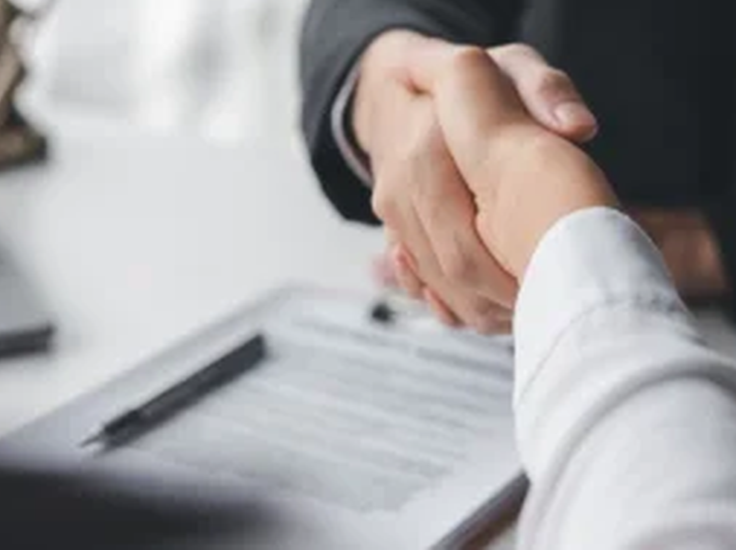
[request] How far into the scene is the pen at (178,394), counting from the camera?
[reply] 152.7 cm
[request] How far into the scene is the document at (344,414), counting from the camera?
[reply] 150.9 cm
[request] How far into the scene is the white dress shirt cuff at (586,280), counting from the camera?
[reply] 118.3 cm
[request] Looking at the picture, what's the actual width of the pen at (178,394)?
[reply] 1.1 cm
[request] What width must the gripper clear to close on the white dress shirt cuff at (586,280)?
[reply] 7.5 cm
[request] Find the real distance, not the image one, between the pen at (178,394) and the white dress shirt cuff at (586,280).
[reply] 40.8 cm
